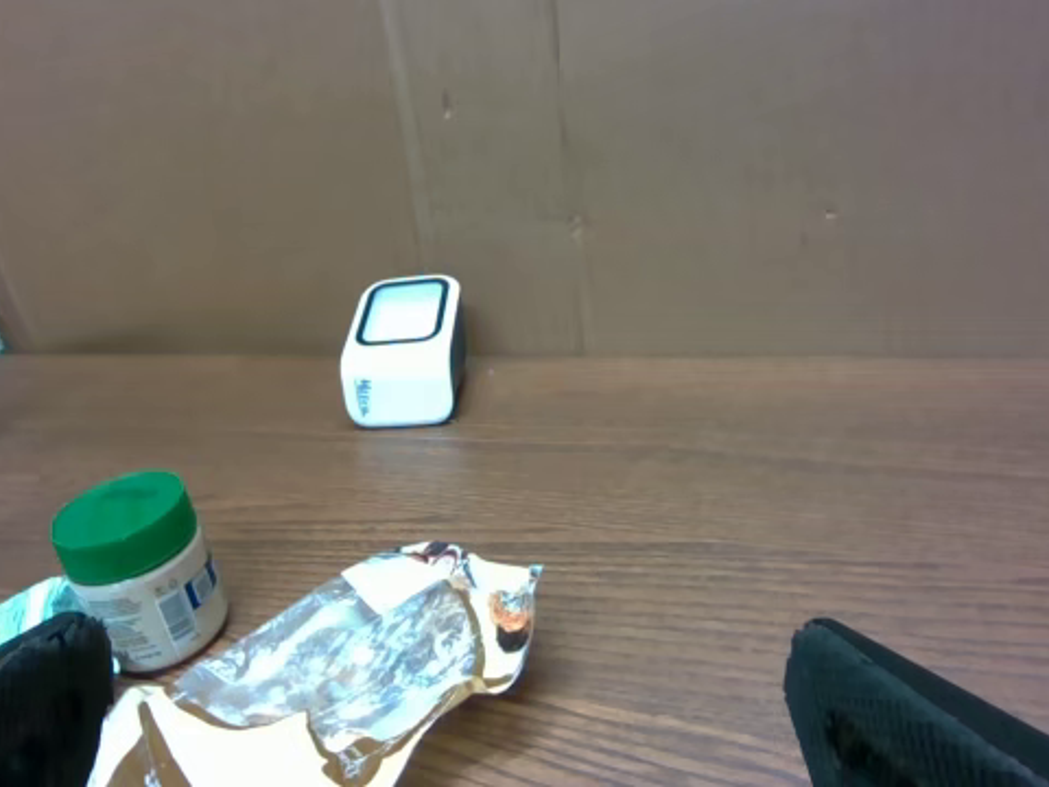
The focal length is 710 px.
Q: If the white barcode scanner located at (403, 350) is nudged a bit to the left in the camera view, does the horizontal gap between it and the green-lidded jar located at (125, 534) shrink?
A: Yes.
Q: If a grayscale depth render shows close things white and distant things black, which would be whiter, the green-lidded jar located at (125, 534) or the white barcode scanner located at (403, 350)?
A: The green-lidded jar.
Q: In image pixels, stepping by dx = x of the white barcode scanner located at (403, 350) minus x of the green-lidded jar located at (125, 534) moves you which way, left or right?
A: Right.
